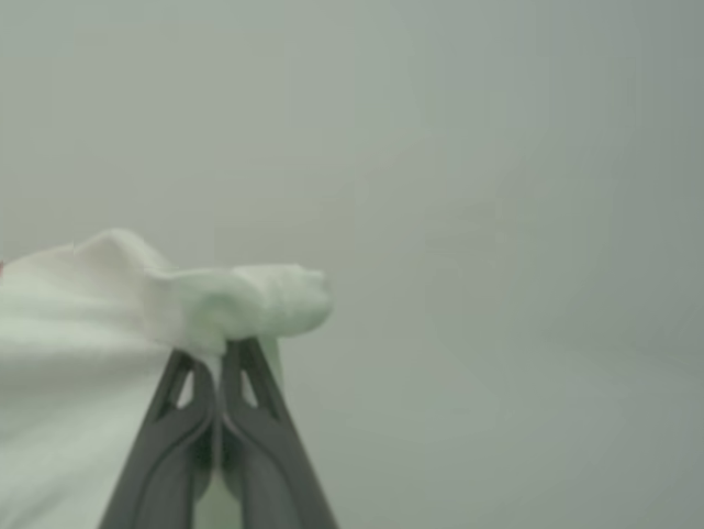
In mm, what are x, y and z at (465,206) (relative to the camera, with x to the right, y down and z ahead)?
(91, -48, 494)

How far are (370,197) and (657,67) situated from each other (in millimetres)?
255

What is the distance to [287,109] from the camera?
1.536 feet

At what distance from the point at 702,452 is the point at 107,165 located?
57.8 centimetres

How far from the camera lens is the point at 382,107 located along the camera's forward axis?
0.48 metres

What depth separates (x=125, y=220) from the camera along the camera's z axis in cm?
44.3

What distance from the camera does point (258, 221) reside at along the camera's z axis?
46.4 centimetres

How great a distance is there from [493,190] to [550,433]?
0.709 feet

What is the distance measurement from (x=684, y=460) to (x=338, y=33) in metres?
0.47

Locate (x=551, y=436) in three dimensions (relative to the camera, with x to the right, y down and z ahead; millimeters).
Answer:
(170, 150, 508)

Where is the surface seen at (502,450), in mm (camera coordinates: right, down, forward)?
(129, 163, 501)

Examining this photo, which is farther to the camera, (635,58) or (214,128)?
(635,58)

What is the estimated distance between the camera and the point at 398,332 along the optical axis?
484 mm

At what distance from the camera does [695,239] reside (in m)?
0.53

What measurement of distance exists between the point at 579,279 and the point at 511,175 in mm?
106

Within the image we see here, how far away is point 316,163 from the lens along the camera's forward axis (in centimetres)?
47.3

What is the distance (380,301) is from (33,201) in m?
0.32

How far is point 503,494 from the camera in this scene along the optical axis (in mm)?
502

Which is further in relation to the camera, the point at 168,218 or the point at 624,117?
the point at 624,117

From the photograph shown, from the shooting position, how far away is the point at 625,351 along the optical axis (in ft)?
1.70
